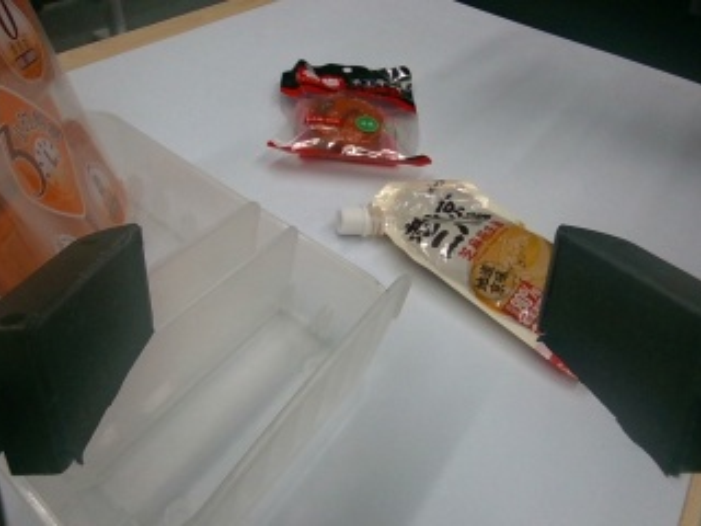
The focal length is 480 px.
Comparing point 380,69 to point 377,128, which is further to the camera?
point 380,69

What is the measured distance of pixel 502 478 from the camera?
0.216 metres

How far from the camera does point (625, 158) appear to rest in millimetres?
412

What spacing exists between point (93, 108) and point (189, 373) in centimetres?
26.5

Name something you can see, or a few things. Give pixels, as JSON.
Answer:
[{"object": "clear divided bin", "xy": [268, 362]}]

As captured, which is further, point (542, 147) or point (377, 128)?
point (542, 147)

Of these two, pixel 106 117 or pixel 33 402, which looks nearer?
pixel 33 402

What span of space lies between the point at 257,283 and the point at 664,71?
2.002 feet

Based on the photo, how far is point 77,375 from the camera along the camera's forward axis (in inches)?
2.76

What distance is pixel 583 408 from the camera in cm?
24.6

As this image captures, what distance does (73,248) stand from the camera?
0.272ft

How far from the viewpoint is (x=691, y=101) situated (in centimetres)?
49.9

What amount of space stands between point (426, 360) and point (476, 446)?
0.047 m

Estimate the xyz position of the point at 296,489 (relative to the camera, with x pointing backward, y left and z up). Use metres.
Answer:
(-0.199, 0.023, -0.096)

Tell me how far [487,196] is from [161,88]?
282 millimetres

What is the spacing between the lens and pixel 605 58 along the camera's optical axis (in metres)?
0.552

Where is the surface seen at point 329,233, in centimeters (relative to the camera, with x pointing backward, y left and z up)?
(-30.5, 1.4, 1.9)

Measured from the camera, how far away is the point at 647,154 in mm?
422
